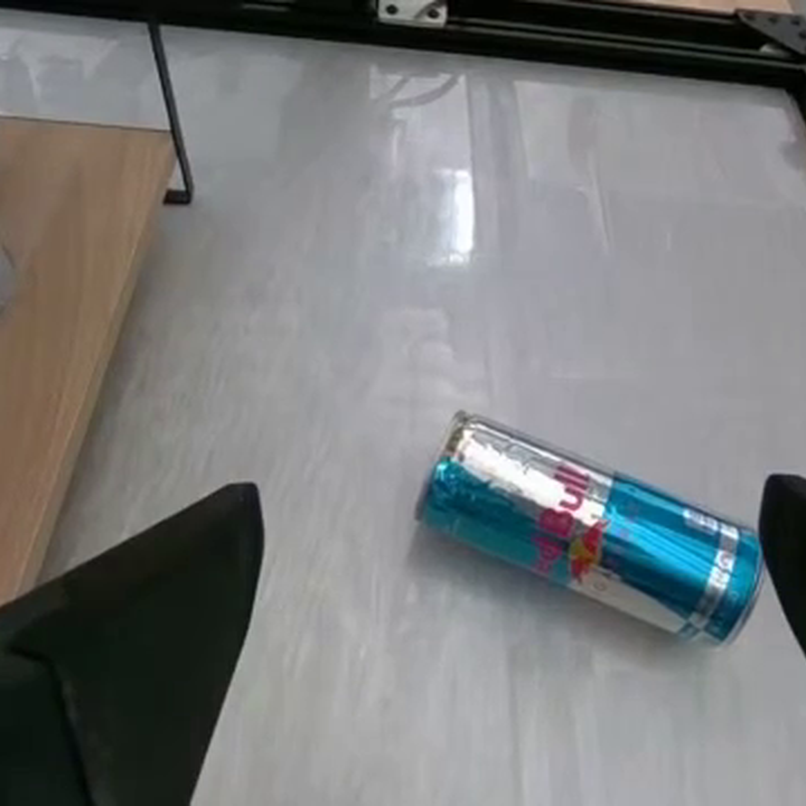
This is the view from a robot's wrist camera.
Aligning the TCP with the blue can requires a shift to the right.
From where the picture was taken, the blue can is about 288mm away.
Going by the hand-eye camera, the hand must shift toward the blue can down.
